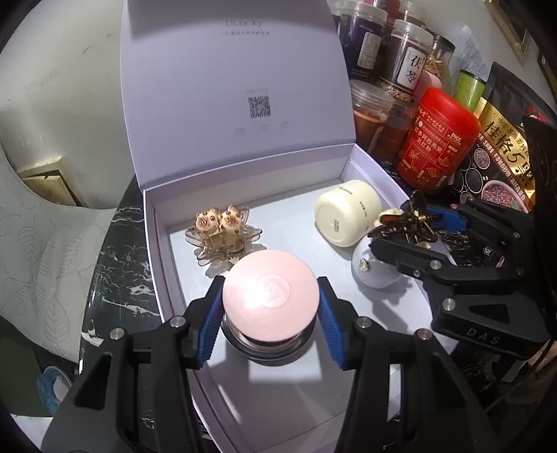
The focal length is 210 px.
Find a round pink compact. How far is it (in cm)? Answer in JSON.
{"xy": [269, 290], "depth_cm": 10.2}
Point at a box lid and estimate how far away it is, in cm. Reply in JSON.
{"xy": [223, 82], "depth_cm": 14.4}
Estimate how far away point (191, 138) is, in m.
0.151
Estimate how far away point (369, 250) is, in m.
0.159
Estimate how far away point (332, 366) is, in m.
0.137
